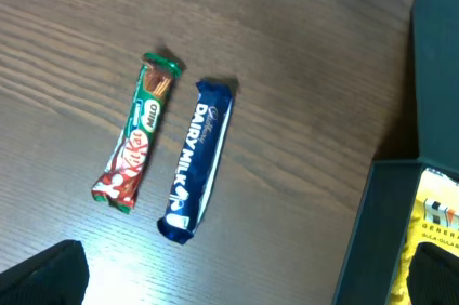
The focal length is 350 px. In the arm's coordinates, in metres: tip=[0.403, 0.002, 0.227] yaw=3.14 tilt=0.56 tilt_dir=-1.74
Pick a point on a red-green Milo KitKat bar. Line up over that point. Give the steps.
Red-green Milo KitKat bar: at (114, 189)
Going straight down, the gripper lands at: (217, 196)
Offset right in the picture ~ -0.088 m
Offset up in the picture ~ 0.007 m
Picture right, in the arm's axes = (cos(yaw), sin(yaw)) = (cos(3.14), sin(3.14)) = (-1.000, 0.002)
Picture up, in the arm's axes = (-sin(yaw), cos(yaw)) = (-0.002, -1.000)
Move = offset right * picture right + offset up * picture up = -0.088 * (-1.000, 0.002) + 0.007 * (-0.002, -1.000) = (0.088, -0.007) m
New position = tip + move = (0.403, 0.002) + (0.088, -0.007) = (0.491, -0.005) m
Distance to move = sqrt(0.088**2 + (-0.007)**2) = 0.088 m
Already lined up (within 0.02 m)? 0.088 >= 0.02, so no
